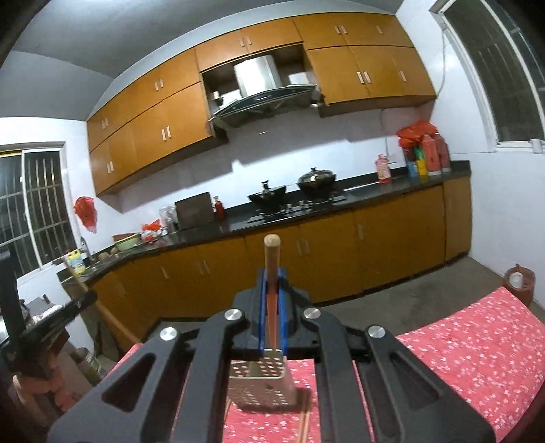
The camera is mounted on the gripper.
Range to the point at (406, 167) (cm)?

169.9

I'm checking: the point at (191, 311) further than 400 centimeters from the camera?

Nope.

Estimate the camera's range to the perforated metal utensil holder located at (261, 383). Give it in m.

0.257

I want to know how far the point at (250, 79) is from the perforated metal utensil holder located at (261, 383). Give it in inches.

73.1

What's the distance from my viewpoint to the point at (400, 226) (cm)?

130.8

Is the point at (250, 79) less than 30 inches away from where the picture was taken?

Nope.

